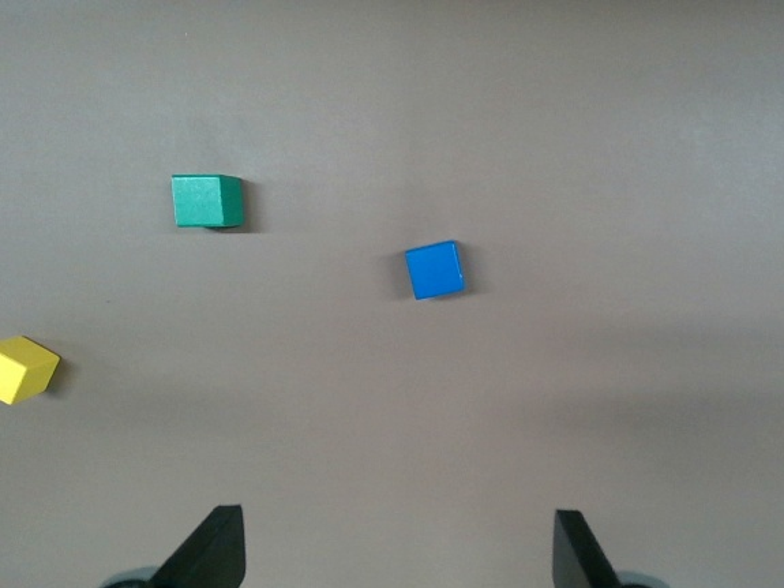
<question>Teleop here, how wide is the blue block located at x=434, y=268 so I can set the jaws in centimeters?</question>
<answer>5.5</answer>
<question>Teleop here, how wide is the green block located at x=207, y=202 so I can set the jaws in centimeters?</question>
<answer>6.5</answer>
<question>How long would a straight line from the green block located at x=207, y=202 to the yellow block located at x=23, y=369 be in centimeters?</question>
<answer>27.6</answer>
